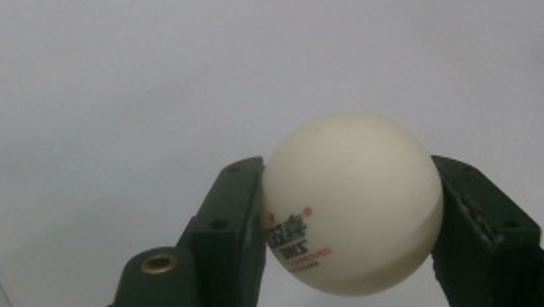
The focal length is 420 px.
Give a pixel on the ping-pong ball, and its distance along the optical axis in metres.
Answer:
[352,203], 0.067 metres

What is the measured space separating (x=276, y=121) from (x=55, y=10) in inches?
5.85

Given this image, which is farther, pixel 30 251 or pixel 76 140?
pixel 76 140

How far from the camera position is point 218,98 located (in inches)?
9.70

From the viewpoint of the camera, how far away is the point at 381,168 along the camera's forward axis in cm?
6.8

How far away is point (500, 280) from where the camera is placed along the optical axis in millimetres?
59

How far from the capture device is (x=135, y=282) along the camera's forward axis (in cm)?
6.6

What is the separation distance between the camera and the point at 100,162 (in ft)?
0.683

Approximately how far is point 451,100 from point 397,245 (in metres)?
0.247

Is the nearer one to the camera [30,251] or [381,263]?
[381,263]

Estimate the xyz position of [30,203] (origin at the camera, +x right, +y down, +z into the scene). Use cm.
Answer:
(-10.4, 2.2, 19.0)

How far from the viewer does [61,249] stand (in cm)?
18.0

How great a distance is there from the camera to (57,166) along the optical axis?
20.3 cm

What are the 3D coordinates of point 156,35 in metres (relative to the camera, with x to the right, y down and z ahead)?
(-0.070, -0.072, 0.267)

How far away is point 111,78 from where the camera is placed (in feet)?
0.789

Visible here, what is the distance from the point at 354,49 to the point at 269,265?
17.4 cm

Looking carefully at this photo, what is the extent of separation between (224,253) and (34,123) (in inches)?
7.05

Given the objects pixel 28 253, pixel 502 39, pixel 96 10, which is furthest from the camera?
pixel 502 39
